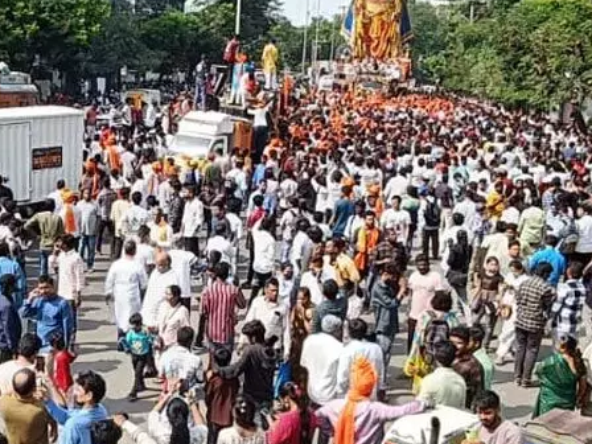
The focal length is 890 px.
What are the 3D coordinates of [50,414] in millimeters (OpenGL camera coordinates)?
(-1685, -1319, -5979)

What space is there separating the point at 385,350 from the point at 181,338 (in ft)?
10.2

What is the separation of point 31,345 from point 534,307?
17.7 feet

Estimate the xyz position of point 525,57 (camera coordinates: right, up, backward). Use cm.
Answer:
(705, 510, -2844)

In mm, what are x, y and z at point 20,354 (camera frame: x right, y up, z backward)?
(-2091, -1006, -6587)

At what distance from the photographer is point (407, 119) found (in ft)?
107

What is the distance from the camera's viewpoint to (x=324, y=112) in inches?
1394

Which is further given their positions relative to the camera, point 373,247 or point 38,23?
point 38,23

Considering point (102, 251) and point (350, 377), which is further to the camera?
point (102, 251)

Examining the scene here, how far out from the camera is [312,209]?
14.7 m

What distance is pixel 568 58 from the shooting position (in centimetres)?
2465

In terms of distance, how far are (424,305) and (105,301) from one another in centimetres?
519

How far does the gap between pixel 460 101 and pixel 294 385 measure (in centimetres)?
4022

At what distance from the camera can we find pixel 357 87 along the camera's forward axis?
156ft

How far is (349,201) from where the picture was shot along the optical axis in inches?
538

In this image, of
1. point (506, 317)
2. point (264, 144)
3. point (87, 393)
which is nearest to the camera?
point (87, 393)

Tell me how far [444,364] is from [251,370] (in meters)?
1.49

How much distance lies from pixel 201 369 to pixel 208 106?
24836 millimetres

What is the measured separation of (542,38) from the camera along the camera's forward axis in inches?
1009

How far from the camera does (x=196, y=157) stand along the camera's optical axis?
19.4 meters

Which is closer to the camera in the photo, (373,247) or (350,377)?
(350,377)

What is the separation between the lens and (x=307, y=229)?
451 inches

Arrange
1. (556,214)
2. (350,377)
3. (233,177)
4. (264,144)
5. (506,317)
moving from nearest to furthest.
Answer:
1. (350,377)
2. (506,317)
3. (556,214)
4. (233,177)
5. (264,144)
